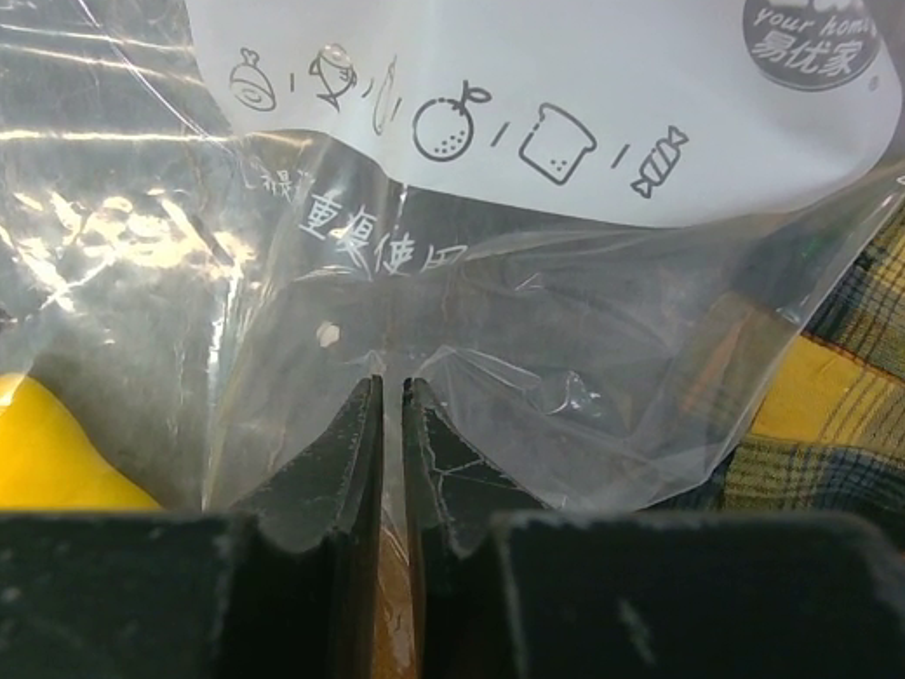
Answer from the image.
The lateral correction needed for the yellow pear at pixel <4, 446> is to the left.
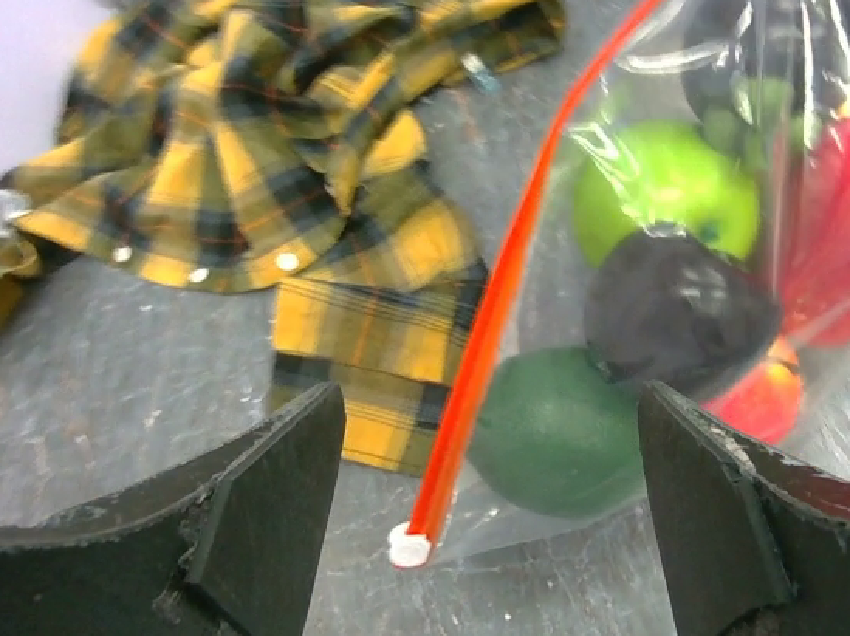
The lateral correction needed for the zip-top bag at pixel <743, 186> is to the right.
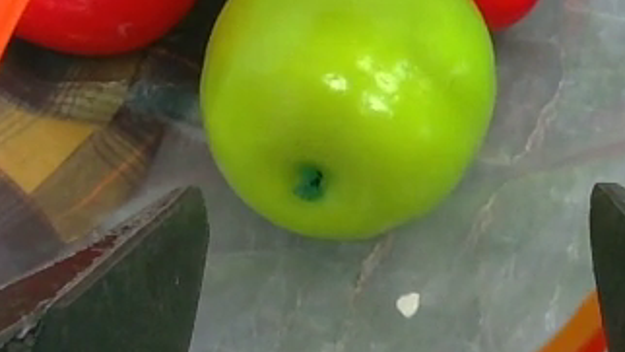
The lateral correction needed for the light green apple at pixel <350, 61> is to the left.
